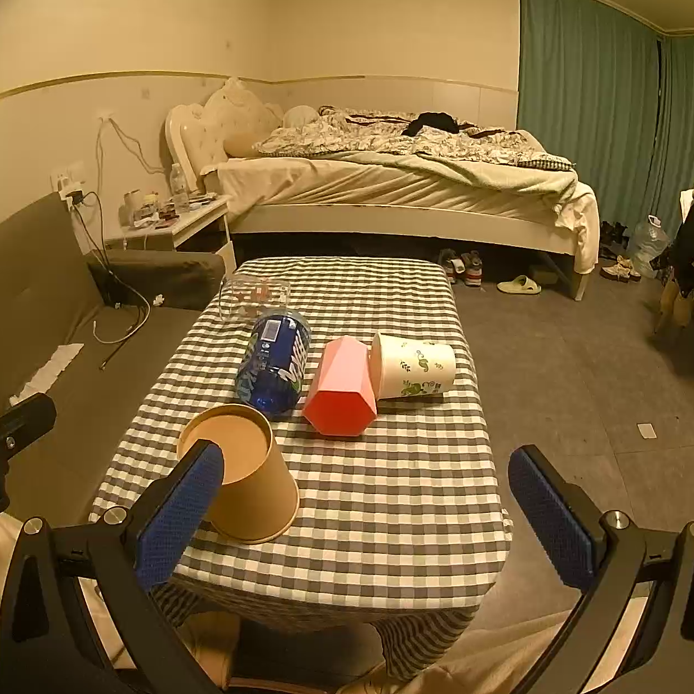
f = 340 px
### If the photo were rotated 180 degrees, which side of the white patterned cup seen at x=406, y=367 would the brown paper cup seen at x=255, y=505 be on, left or right?
right

### To tow the white patterned cup seen at x=406, y=367 farther from the blue bottle seen at x=273, y=364, which way should the robot drag it, left or right?
right

### A curtain is lowered over the photo from its top edge. Which of the brown paper cup seen at x=255, y=505 or the white patterned cup seen at x=406, y=367 gets covered first?
the white patterned cup

